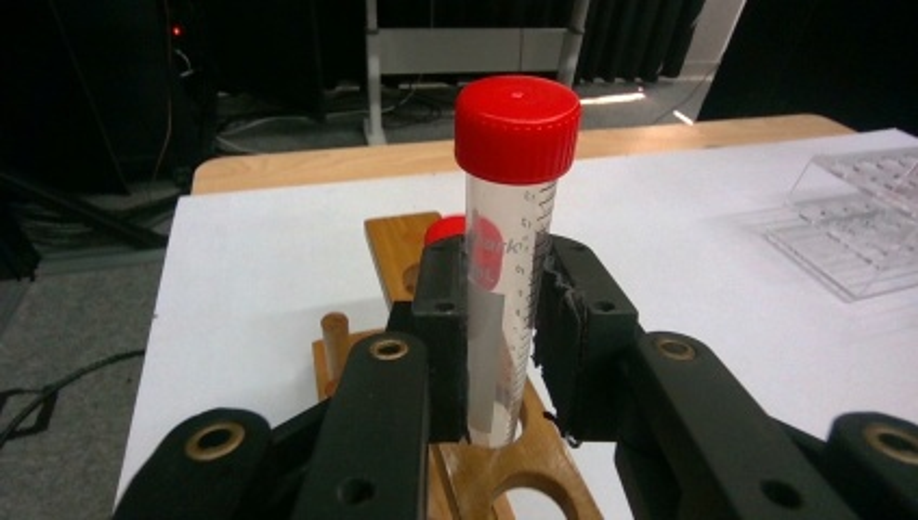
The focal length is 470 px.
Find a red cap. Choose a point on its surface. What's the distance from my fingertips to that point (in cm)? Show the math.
Where the fingertips would meet: pixel (499, 292), depth ≈ 11.4 cm
Red cap: pixel (518, 111), depth ≈ 6.6 cm
Ahead = object depth − fingertip depth = 6.6 − 11.4 = -4.8 cm
Right of the fingertips ≈ -0.1 cm
Down from the fingertips ≈ -2.8 cm
Straight-line distance = √(ahead² + right² + down²) = √((-4.8)² + (-0.1)² + (-2.8)²) = 5.6 cm
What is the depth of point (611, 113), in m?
2.164
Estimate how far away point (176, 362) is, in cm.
24.2
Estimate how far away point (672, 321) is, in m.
0.294
